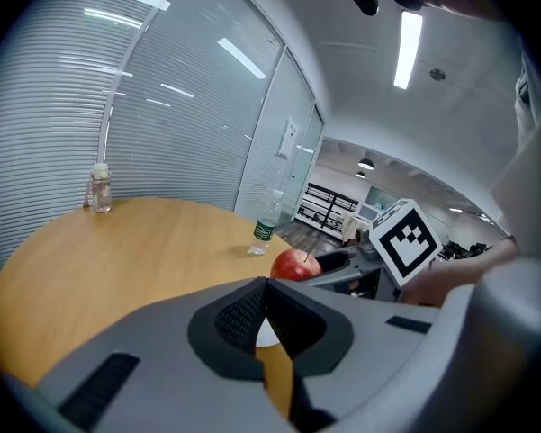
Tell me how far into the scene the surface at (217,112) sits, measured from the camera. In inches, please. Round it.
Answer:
30
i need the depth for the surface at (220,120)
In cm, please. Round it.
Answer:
81
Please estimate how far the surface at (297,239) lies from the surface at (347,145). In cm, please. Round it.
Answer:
237
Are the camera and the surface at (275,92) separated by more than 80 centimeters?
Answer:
yes
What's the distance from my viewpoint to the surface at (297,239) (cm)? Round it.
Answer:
248
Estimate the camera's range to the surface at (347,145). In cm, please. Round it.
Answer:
263
